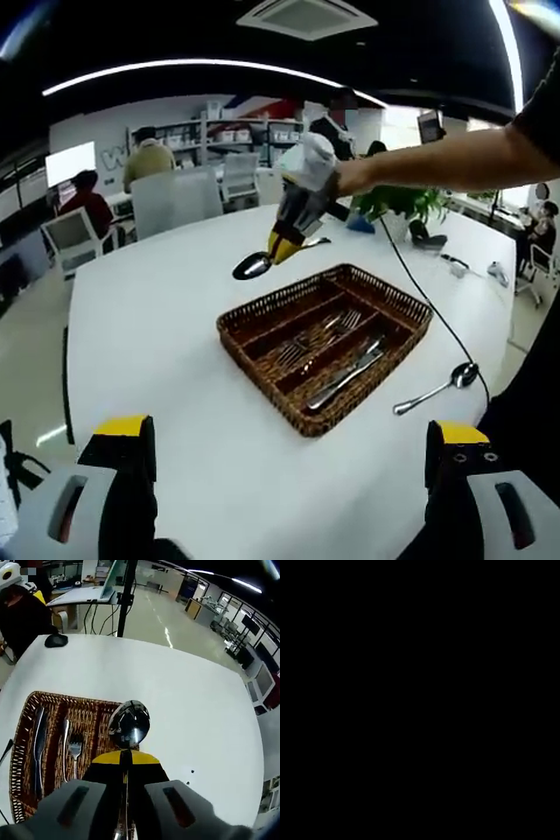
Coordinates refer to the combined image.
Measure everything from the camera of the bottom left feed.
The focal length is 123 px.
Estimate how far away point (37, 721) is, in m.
0.224
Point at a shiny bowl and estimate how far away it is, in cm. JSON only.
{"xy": [129, 724], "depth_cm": 12.5}
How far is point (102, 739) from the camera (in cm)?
24.6
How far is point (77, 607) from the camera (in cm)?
137.1
